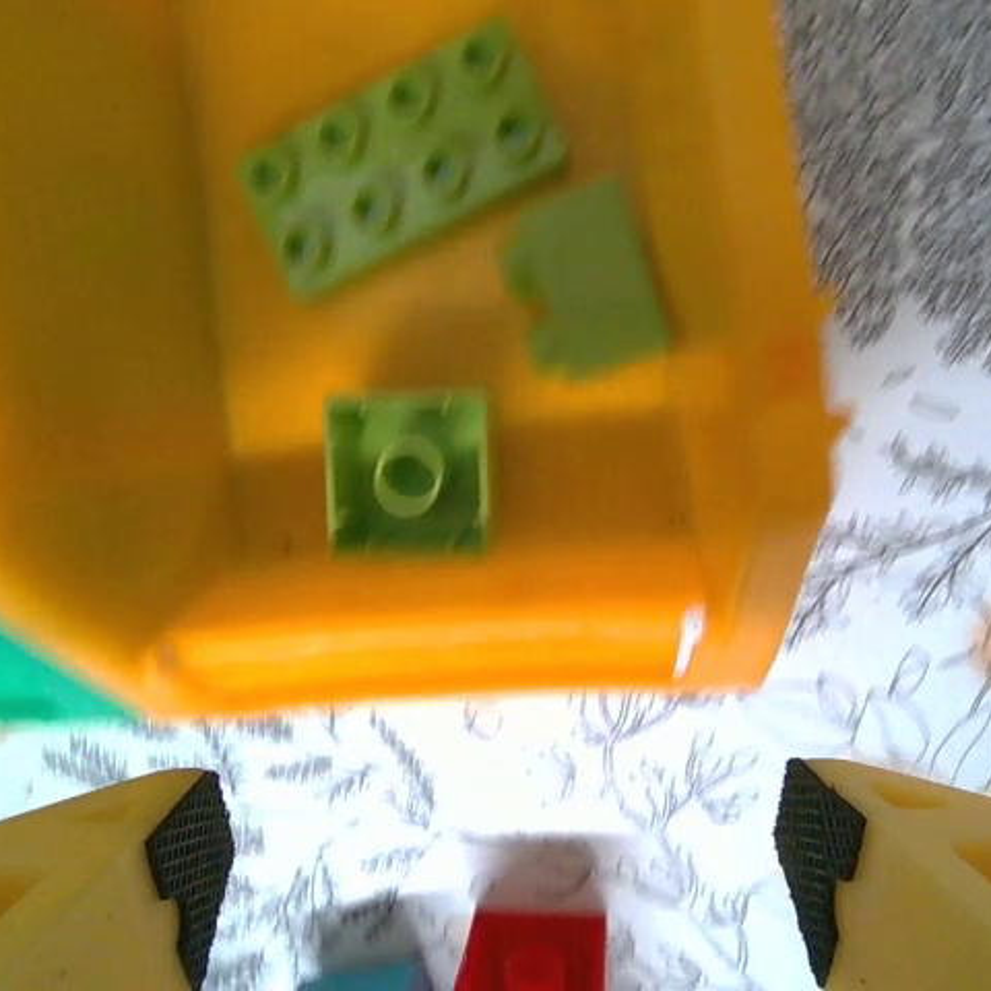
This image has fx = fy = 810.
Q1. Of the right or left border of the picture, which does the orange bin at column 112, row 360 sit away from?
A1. right

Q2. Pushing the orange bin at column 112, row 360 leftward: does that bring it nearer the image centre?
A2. no

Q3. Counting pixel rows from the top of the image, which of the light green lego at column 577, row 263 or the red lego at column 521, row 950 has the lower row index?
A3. the light green lego

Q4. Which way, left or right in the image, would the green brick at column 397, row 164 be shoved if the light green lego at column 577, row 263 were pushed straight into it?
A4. left

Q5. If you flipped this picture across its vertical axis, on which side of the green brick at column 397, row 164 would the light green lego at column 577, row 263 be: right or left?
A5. left

